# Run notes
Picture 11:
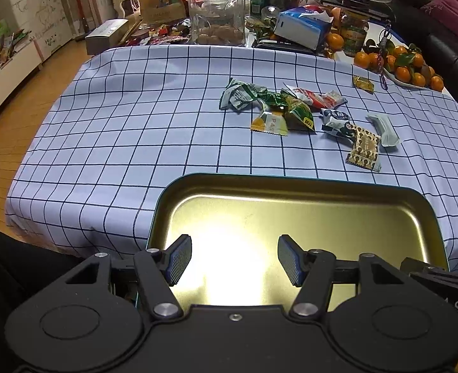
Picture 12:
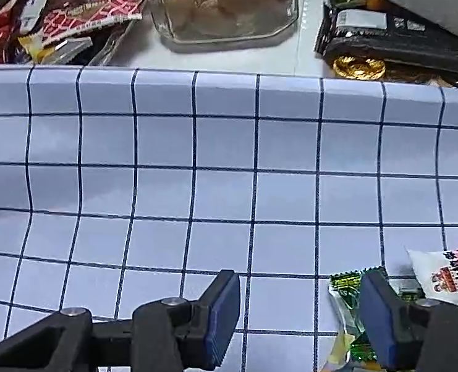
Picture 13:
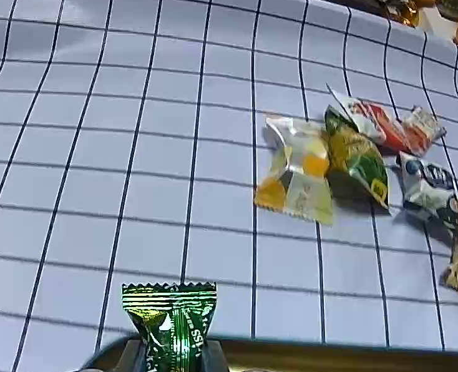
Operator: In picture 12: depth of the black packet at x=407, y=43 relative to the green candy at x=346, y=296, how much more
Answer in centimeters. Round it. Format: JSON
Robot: {"value_cm": 7}
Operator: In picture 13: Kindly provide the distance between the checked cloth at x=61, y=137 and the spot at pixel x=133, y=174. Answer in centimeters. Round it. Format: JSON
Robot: {"value_cm": 6}
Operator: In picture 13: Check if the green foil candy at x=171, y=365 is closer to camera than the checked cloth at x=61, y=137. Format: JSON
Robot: {"value": true}
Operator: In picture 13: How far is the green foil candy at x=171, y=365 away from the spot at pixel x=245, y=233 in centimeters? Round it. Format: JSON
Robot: {"value_cm": 15}
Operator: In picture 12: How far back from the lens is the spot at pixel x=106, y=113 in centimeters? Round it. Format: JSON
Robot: {"value_cm": 30}
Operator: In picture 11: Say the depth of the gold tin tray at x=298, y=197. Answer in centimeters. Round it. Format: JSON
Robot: {"value_cm": 24}
